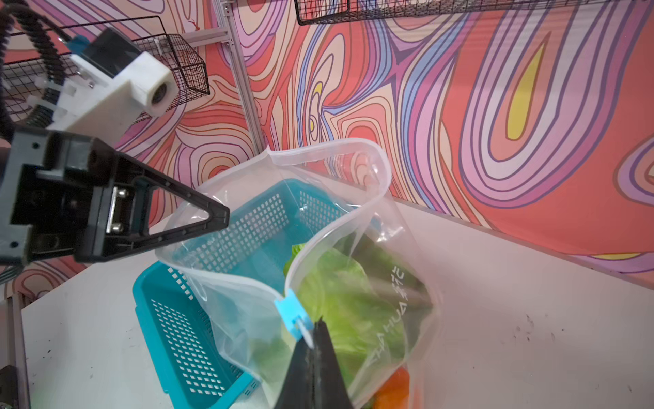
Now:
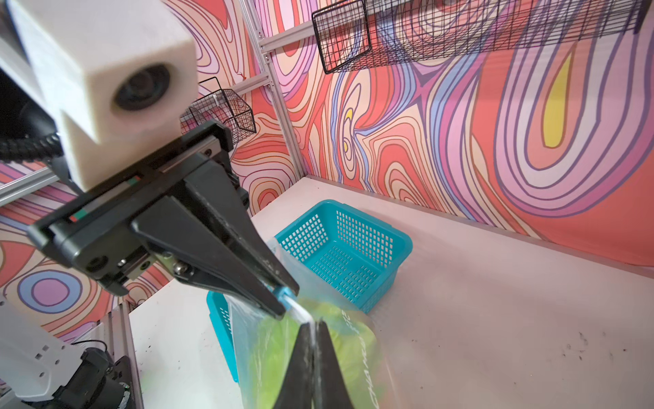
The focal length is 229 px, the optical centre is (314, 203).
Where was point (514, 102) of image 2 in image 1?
[485, 91]
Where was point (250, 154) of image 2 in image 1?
[201, 123]
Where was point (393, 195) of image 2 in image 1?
[358, 180]
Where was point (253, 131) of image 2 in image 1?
[206, 92]
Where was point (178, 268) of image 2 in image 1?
moved
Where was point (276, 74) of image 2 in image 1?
[237, 31]
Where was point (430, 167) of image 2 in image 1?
[397, 153]
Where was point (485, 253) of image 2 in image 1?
[444, 240]
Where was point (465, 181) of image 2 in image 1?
[430, 170]
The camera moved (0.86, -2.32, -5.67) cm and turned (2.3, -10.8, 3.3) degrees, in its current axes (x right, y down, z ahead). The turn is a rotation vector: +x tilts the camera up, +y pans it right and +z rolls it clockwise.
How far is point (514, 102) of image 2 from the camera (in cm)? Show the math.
In image 1: (485, 91)
Lens distortion: small, but non-square pixels can throw off triangulation
Depth: about 41.0 cm
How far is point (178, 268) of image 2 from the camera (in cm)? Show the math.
In image 1: it moved, so can't triangulate
Depth: about 13.5 cm
